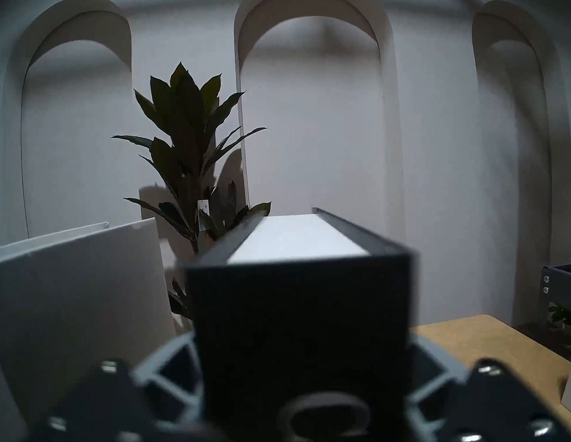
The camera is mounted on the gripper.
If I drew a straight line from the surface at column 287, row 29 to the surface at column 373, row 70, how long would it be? 520 mm
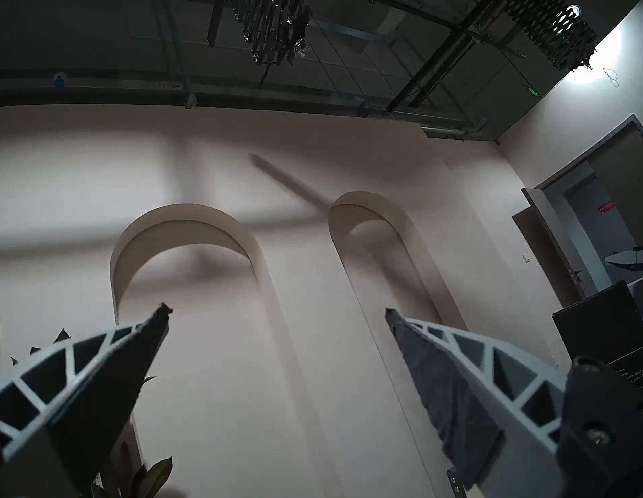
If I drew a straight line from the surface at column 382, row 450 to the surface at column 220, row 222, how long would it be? 1522 mm
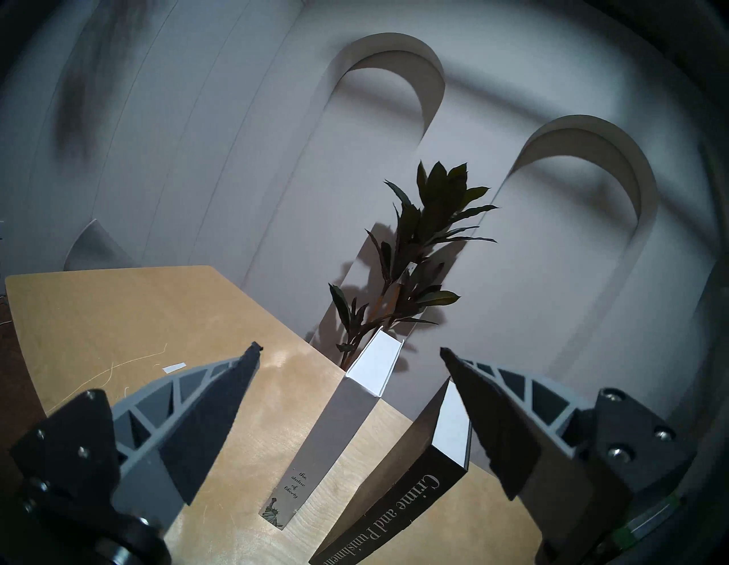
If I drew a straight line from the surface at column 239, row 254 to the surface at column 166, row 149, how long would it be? 825 mm
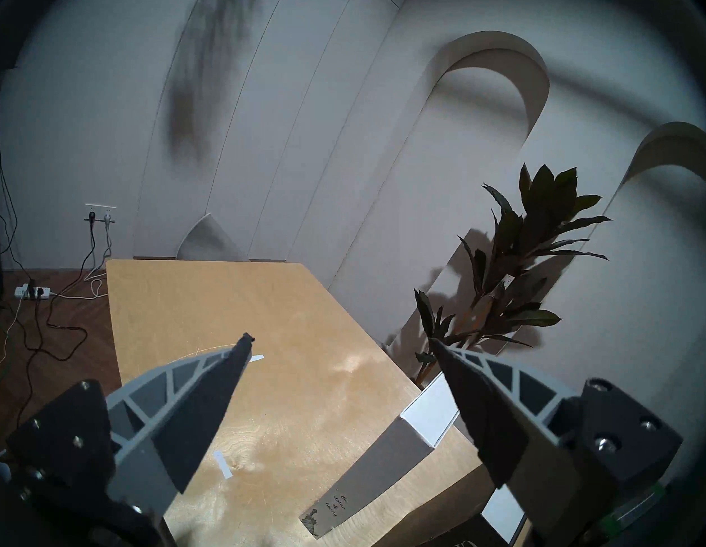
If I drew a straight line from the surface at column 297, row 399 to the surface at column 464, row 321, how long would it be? 1071 mm
